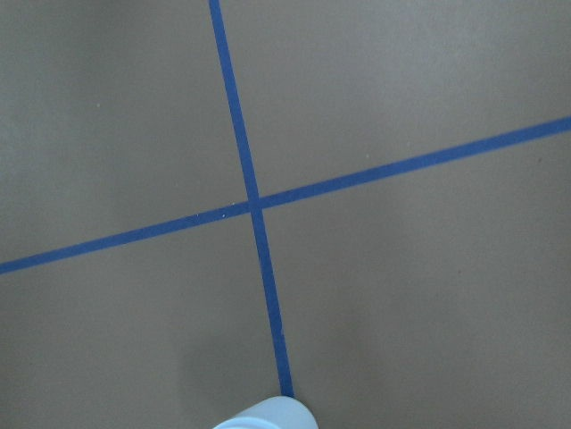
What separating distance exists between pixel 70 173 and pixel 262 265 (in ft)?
0.68

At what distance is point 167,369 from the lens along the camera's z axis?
34.2cm

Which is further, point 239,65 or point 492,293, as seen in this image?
point 239,65

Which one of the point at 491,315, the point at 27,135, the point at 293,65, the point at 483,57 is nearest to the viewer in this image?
the point at 491,315

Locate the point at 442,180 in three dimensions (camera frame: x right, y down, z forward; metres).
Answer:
(0.120, -0.025, 0.314)

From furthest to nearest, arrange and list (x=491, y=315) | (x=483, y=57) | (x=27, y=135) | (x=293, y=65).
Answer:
(x=27, y=135) > (x=293, y=65) > (x=483, y=57) > (x=491, y=315)

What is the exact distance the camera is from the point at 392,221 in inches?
12.52

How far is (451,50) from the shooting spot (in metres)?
0.33

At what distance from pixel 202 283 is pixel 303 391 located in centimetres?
11.8

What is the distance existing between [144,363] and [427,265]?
0.801ft

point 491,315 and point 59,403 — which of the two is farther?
point 59,403

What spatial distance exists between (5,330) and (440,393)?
38.2 cm

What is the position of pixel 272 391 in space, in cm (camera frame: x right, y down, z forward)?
(-1.0, 13.8, 32.0)

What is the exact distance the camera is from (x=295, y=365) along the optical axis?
1.047ft

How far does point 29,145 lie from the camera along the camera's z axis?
40.3 cm

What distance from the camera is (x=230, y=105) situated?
361 millimetres

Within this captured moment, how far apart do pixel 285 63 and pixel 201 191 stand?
13.3 cm

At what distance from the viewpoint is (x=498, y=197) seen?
0.30m

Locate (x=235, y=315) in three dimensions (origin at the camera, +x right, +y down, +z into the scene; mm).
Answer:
(-41, 83, 335)

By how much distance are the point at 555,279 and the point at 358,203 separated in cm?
14.8

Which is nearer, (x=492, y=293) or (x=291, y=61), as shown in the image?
(x=492, y=293)

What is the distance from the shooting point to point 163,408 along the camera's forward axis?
338 millimetres

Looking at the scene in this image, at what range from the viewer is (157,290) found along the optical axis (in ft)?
1.16
